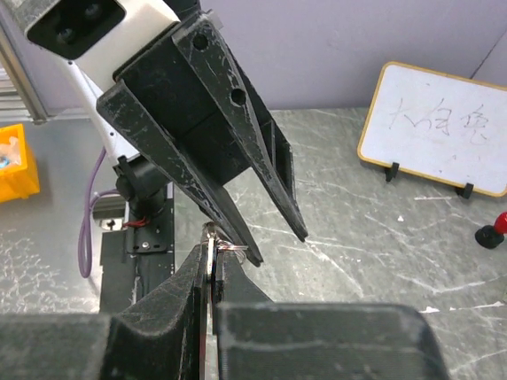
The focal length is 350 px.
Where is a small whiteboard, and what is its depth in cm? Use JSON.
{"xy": [434, 123], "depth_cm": 70.0}
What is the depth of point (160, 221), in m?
0.64
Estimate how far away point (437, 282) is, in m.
0.60
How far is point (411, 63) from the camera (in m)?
0.79
